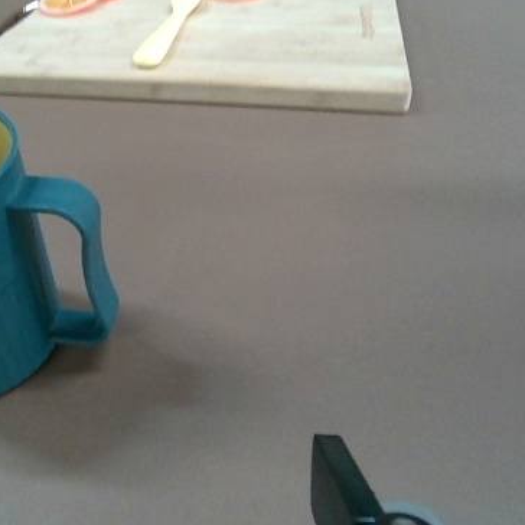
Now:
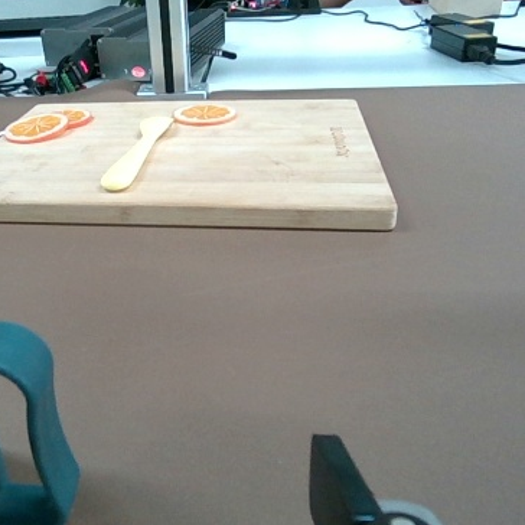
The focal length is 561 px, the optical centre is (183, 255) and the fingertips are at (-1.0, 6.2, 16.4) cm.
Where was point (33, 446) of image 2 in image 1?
[86, 274]
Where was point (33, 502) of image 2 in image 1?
[83, 322]
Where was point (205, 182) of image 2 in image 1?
[232, 61]
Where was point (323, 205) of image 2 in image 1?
[342, 87]
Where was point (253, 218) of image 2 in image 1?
[275, 98]
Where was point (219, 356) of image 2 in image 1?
[237, 221]
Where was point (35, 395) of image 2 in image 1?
[88, 234]
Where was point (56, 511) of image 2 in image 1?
[102, 328]
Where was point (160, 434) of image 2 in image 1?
[183, 279]
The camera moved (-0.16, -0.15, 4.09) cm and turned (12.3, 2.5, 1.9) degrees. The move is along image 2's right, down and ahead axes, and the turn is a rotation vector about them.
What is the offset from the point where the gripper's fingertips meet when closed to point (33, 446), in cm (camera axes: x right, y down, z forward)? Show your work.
Match in image 1: (86, 274)
Lens distortion: small
Corrected for the turn = (86, 274) rotated by (-12.3, -2.5, -1.9) degrees = (60, 402)
Shift in y = 402 - 446 = -44 px
Pixels from centre = 402 - 255 = 147 px
Depth = (focal length × move down - pixels from centre × move ahead) / shift = (561 × (-0.15) - 147 × 4.09) / (-44) = (-84.15 - 601.23) / (-44) = -685.38 / (-44) = 15.6 cm
Right of the camera = (x - centre x) × depth / focal length = (33 - 183) × 15.6 / 561 = -4.2 cm
Down from the camera = (y - centre y) × depth / focal length = (446 - 255) × 15.6 / 561 = 5.3 cm
Offset = (right, down, depth) - fingertips = (-4.2, 5.3, 15.6) - (-1.0, 6.2, 16.4) = (-3.2, -0.9, -0.8) cm
Would the fingertips close on that exact spot? maybe
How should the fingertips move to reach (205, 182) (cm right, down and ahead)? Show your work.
Match in image 1: (232, 61)
Lens distortion: small
Corrected for the turn = (232, 61) rotated by (-12.3, -2.5, -1.9) degrees = (201, 188)
Shift in y = 188 - 182 = 6 px, too small to triangulate
Depth by eye ≈ 39.3 cm
Right of the camera = (x - centre x) × depth / focal length = (205 - 183) × 39.3 / 561 = 1.5 cm
Down from the camera = (y - centre y) × depth / focal length = (182 - 255) × 39.3 / 561 = -5.1 cm
Offset = (right, down, depth) - fingertips = (1.5, -5.1, 39.3) - (-1.0, 6.2, 16.4) = (2.5, -11.3, 22.9) cm
Would the fingertips close on that exact spot? no
